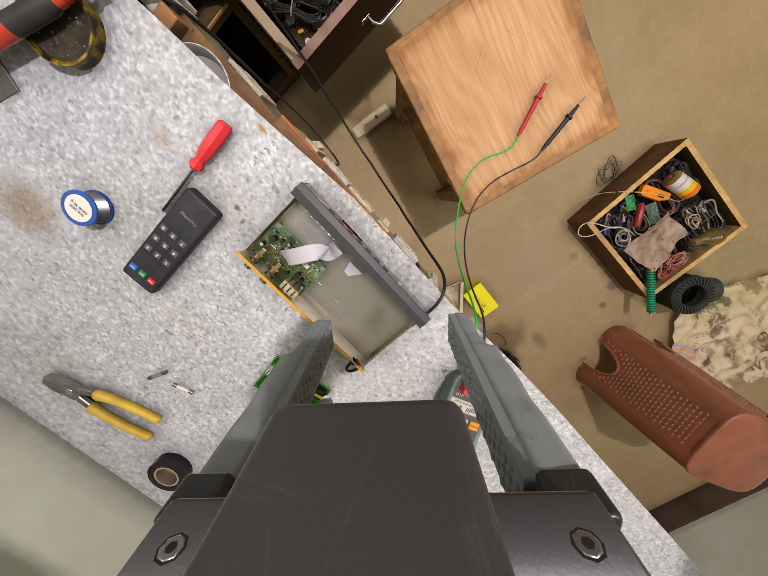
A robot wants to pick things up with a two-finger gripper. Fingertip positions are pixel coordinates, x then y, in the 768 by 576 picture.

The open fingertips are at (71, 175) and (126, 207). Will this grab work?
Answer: No

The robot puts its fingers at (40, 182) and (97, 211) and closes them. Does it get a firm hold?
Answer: No

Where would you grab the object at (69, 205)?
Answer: [[85, 181], [101, 232]]

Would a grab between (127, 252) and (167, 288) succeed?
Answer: No

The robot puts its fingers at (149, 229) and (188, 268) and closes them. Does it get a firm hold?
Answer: Yes

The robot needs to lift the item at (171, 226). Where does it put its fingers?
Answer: [[153, 222], [197, 261]]

